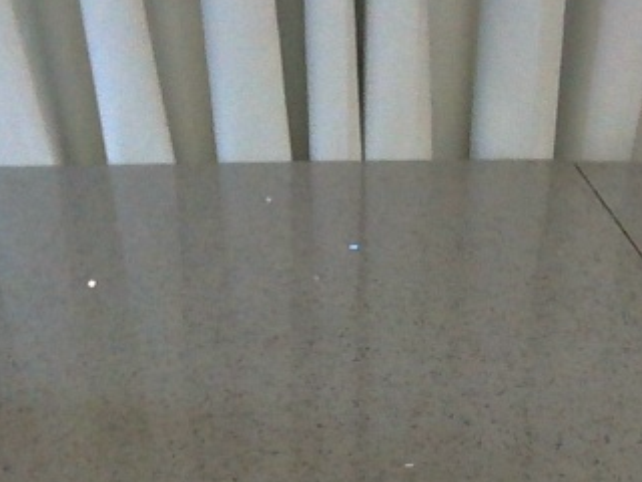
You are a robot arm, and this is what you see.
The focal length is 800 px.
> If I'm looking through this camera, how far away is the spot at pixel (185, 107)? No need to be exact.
73 cm
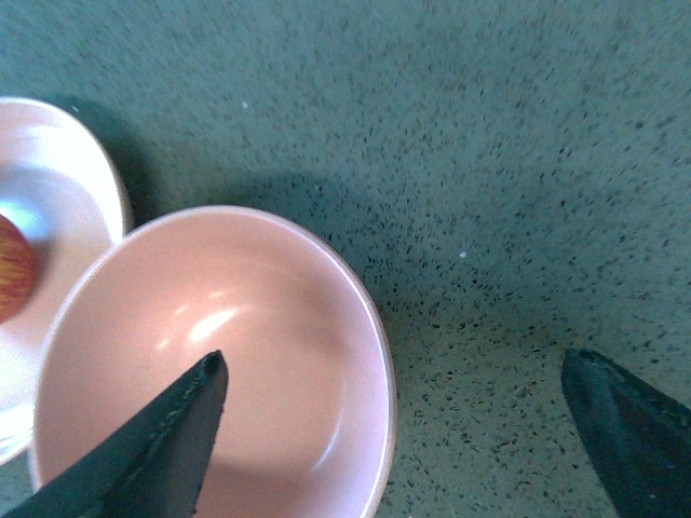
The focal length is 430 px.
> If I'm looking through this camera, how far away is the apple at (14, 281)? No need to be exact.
21 cm
